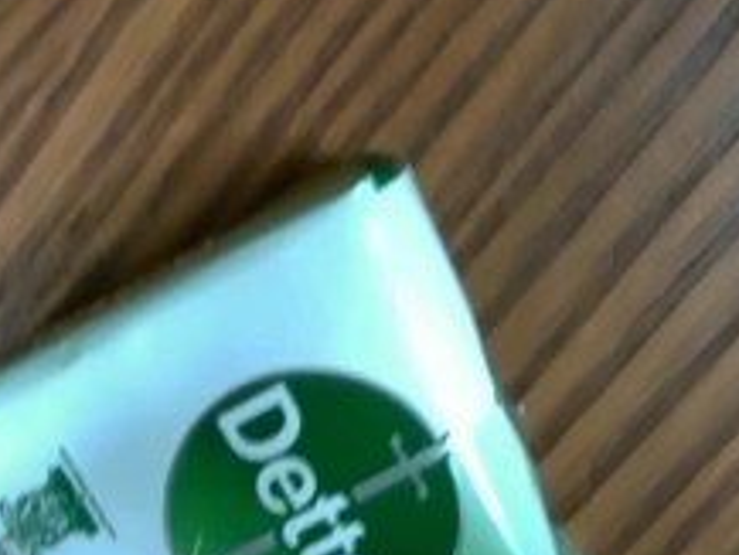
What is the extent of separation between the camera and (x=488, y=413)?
104mm

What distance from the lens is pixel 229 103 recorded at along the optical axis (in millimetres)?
122

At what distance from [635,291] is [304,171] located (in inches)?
1.56

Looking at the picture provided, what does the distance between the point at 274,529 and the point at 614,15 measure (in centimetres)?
6.5

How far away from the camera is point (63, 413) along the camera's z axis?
0.10 m

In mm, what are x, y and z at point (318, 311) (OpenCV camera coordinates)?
(-5, 3, 100)

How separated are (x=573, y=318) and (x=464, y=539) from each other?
34mm

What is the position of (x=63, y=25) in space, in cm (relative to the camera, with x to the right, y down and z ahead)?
(-3.2, -2.6, 12.1)

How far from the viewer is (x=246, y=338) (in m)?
0.10

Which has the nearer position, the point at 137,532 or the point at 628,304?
the point at 137,532

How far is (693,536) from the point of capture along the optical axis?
132mm

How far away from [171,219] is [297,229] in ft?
0.10

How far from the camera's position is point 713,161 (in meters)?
0.12

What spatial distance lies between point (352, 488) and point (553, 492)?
0.122 ft

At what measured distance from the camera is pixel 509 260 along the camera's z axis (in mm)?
126

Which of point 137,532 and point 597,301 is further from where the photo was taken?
point 597,301

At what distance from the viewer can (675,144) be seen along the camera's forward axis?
12.4cm

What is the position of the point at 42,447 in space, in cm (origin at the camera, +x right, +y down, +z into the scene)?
(-3.0, 1.6, 10.2)

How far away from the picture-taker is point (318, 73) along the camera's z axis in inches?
4.80

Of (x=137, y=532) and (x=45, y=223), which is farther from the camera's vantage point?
(x=45, y=223)
